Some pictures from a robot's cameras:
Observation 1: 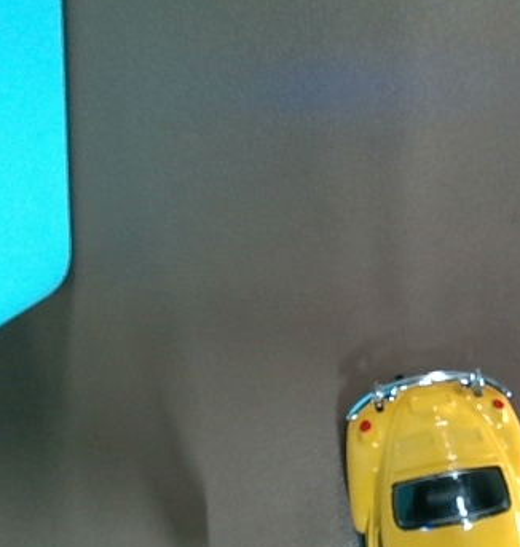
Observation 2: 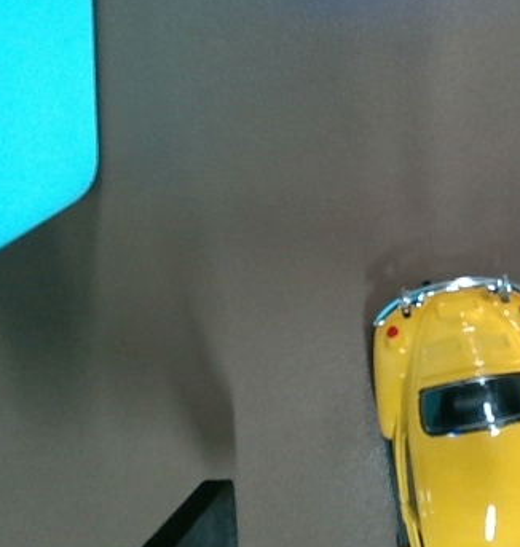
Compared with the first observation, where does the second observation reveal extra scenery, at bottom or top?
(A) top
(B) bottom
(B)
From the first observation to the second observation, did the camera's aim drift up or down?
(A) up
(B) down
(B)
